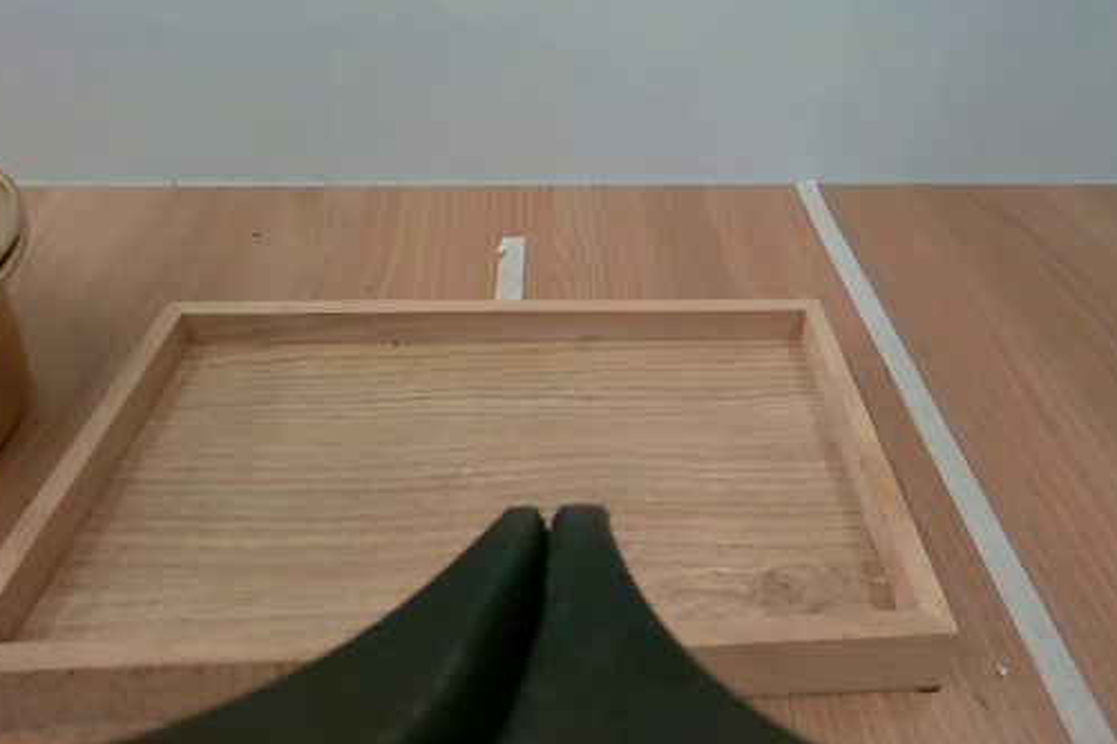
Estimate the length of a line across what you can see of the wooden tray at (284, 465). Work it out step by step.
Actual span: about 25.9 cm
Edge pixels: (22, 518), (894, 481)
Span in pixels = sqrt((894 - 22)^2 + (518 - 481)^2) = 873 px
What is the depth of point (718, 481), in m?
0.290
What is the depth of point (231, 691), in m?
0.218
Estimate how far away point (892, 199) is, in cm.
48.2
